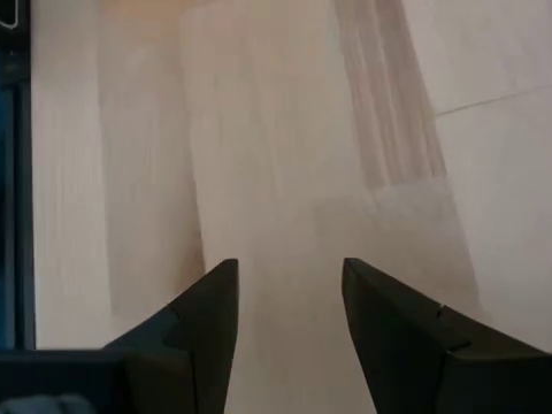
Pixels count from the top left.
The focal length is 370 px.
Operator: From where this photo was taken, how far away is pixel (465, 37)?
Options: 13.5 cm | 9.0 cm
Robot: 13.5 cm
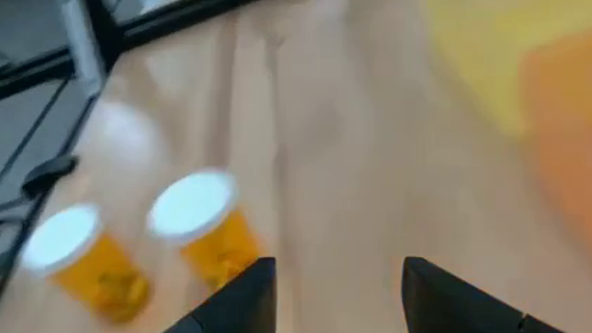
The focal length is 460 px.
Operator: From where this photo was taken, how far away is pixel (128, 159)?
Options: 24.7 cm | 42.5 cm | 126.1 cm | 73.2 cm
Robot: 42.5 cm
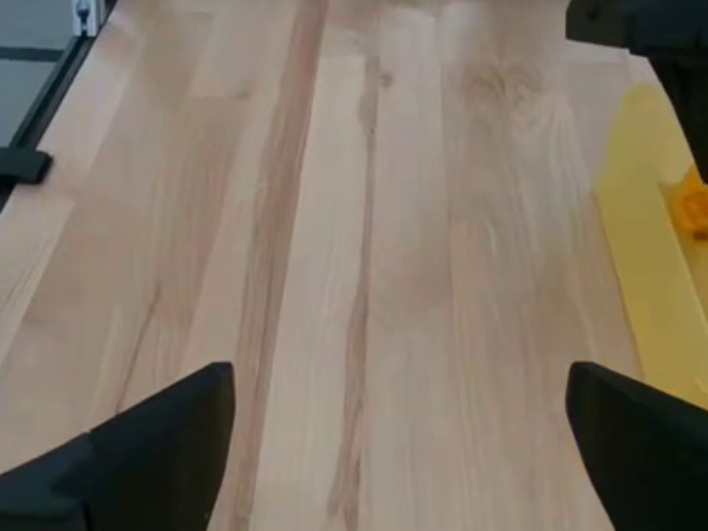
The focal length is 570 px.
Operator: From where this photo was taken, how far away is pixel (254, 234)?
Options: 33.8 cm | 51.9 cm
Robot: 33.8 cm
